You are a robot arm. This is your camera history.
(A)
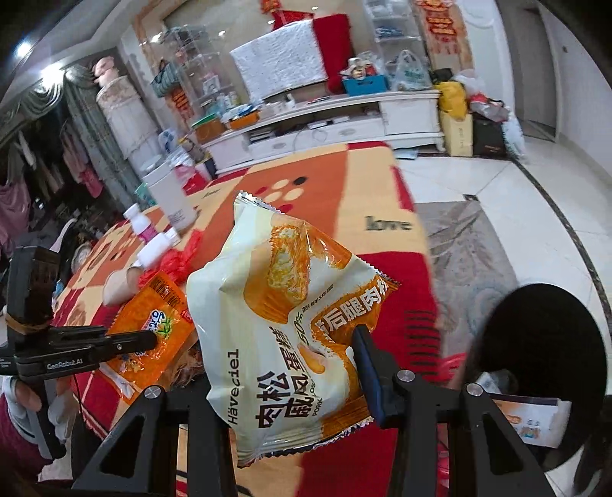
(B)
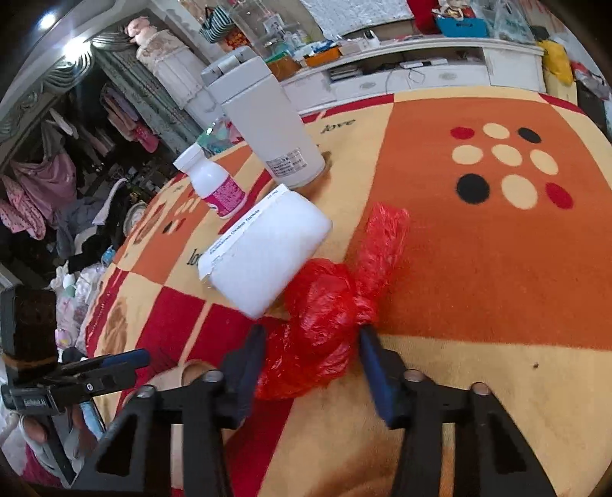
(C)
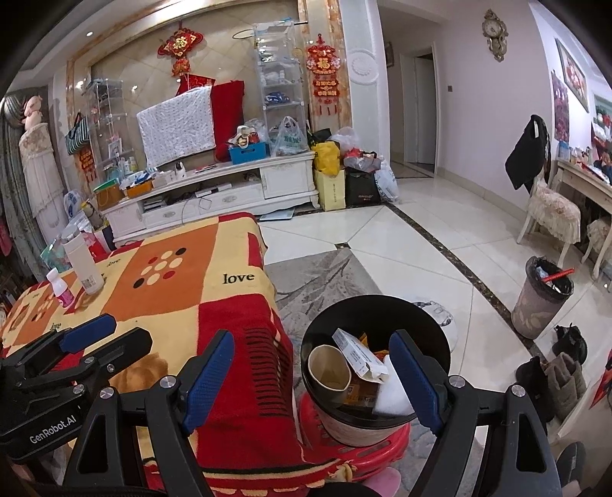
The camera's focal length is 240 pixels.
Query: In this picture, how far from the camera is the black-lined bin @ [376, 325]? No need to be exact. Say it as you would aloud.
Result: thirty-eight centimetres
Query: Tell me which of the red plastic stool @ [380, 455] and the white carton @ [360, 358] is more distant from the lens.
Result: the red plastic stool
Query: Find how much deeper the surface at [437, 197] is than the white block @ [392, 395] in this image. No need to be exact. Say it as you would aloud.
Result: one hundred eighty-one centimetres
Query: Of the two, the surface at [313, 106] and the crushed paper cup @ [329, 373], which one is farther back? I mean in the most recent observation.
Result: the surface at [313, 106]
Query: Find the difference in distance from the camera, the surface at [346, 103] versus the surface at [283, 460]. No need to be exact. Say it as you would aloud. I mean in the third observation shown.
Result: one hundred fifty-two centimetres
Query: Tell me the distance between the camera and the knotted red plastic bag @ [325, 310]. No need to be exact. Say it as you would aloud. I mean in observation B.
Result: ten centimetres
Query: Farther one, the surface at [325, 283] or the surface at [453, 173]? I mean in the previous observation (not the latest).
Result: the surface at [453, 173]
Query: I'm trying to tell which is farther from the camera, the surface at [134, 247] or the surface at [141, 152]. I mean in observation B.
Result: the surface at [141, 152]
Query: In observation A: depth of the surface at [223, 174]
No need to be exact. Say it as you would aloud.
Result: one hundred ninety-three centimetres
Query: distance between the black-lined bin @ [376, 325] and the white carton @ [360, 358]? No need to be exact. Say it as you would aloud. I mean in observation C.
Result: ten centimetres
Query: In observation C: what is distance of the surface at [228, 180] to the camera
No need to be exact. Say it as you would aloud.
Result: one hundred eighty-four centimetres
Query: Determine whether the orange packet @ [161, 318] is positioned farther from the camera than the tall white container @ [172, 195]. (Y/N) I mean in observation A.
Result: N
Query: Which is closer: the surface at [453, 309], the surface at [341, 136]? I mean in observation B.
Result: the surface at [453, 309]
